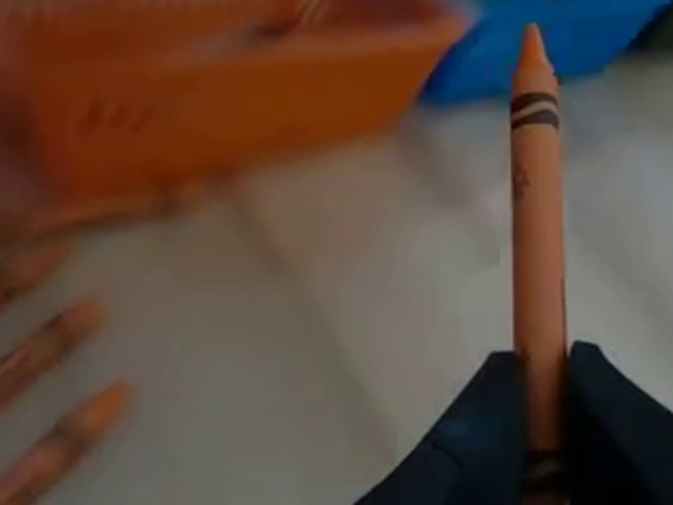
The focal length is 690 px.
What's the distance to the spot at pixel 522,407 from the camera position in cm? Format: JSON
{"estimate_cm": 8.3}
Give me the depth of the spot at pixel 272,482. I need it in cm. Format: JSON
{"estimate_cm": 18.7}
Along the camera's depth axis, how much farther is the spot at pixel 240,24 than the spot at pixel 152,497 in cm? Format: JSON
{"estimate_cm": 13.3}
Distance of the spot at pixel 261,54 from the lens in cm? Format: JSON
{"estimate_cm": 21.1}
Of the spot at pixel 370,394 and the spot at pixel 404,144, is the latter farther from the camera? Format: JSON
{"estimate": true}
